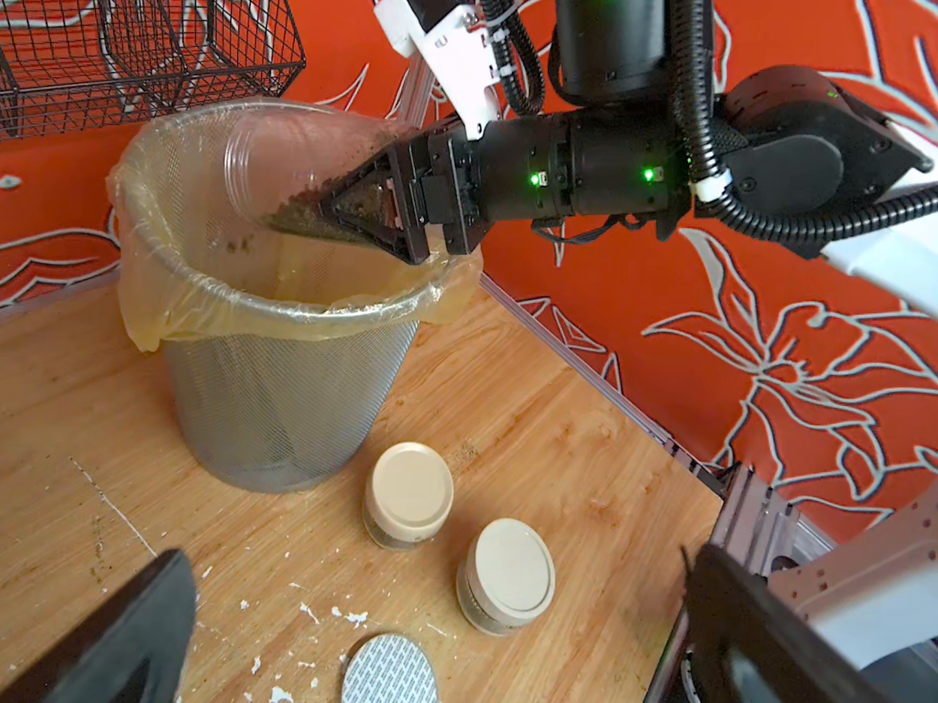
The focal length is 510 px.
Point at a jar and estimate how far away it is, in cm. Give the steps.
Position in the image: (505, 571)
Edge pixels: (466, 617), (542, 541)
Apparent size = sqrt((542 - 466)^2 + (617 - 541)^2) = 107 px
Physical size ≈ 9.5 cm
Distance = focal length * physical size / apparent size = 510 * 9.5 / 107 = 45.3 cm
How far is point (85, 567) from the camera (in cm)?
42.6
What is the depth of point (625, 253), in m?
0.76
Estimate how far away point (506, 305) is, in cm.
83.8
